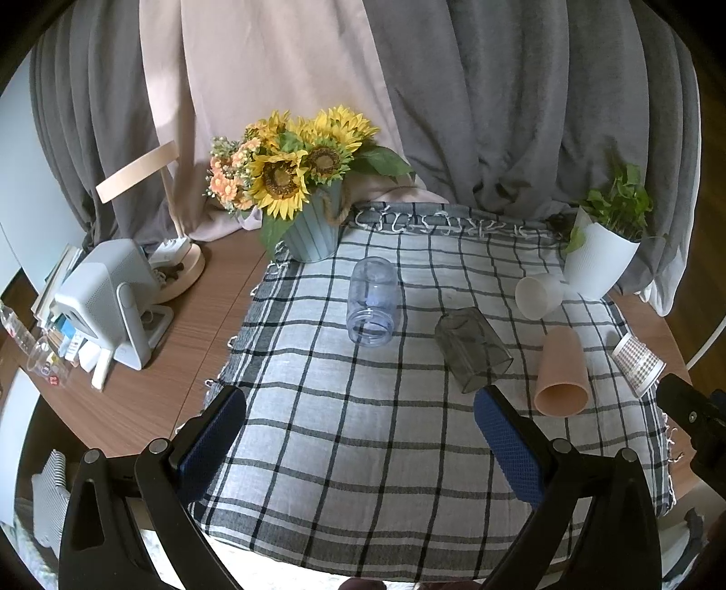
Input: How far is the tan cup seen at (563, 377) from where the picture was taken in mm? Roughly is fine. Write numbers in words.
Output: Two hundred forty-five millimetres.
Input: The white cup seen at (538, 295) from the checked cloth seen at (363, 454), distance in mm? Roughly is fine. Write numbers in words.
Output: Three hundred thirty-two millimetres.
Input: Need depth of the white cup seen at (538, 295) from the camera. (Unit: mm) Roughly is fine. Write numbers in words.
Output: Three hundred sixty millimetres.
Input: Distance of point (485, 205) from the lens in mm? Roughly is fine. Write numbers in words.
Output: Five hundred thirty millimetres.
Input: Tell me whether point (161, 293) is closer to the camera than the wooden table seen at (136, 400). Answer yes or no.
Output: No.
